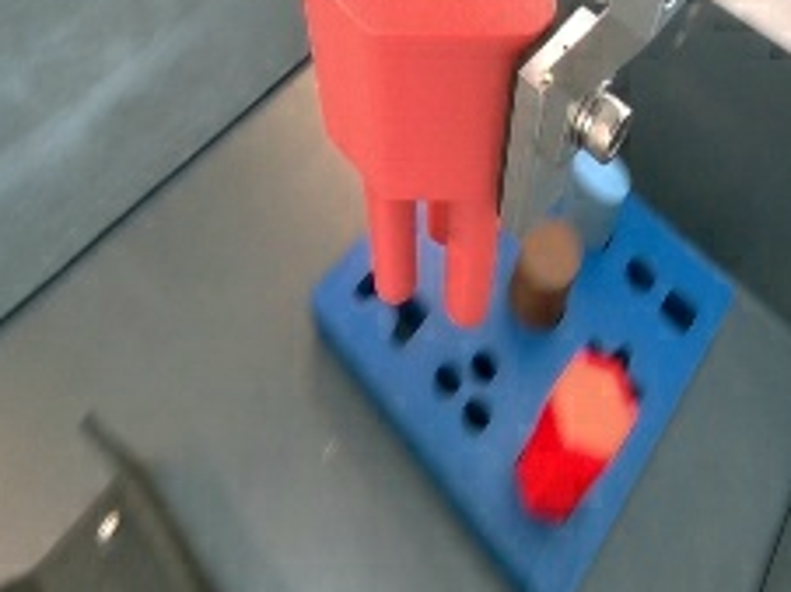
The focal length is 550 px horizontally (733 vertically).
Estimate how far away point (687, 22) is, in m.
0.41
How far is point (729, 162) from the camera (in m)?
0.43
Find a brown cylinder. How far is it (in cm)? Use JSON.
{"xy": [551, 257], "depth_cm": 35.9}
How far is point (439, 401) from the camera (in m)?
0.37
